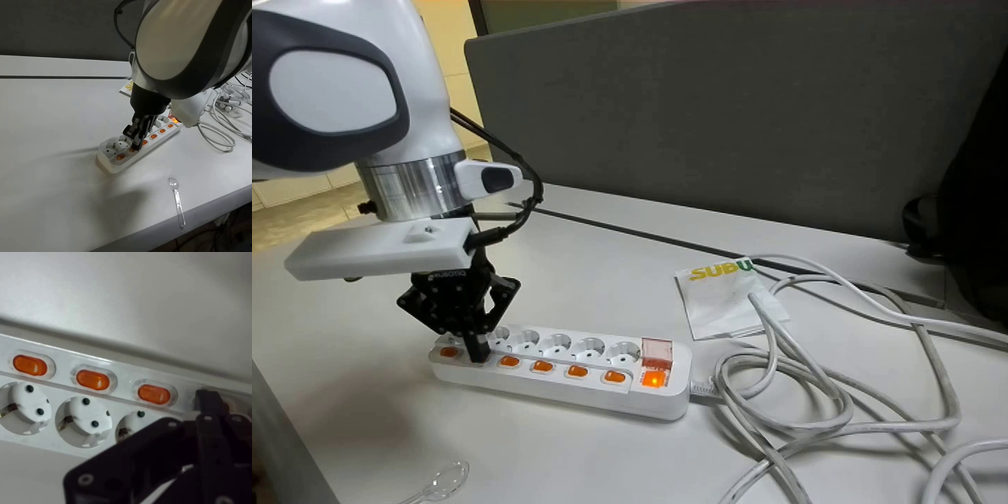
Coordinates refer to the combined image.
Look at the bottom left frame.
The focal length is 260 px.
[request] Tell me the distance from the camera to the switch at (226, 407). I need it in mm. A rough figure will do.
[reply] 138 millimetres
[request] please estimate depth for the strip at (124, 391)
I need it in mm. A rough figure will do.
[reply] 178 millimetres
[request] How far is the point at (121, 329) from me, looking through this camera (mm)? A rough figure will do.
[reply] 201 millimetres
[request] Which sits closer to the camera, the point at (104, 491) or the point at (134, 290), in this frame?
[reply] The point at (104, 491)
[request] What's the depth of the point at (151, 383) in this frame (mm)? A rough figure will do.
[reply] 173 millimetres
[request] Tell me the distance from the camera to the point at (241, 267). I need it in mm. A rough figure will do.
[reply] 176 millimetres
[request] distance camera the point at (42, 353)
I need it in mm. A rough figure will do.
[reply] 178 millimetres
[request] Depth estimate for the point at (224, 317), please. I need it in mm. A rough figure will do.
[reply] 187 millimetres
